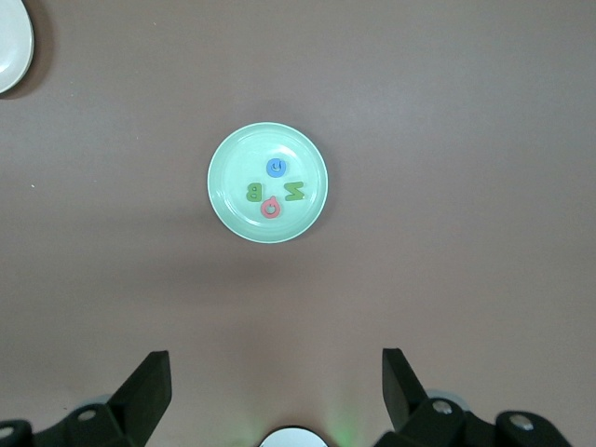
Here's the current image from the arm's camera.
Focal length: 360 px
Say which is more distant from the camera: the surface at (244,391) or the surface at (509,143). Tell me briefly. I think the surface at (244,391).
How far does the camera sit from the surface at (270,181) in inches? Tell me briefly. 24.2 inches, roughly.
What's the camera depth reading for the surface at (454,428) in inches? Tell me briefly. It's roughly 3.7 inches from the lens.
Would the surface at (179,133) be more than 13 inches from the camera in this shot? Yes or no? Yes.
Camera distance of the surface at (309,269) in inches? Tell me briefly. That's 25.4 inches.
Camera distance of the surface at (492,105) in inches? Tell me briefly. Depth: 22.9 inches.
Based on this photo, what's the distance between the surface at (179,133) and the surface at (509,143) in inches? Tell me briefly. Approximately 21.8 inches.
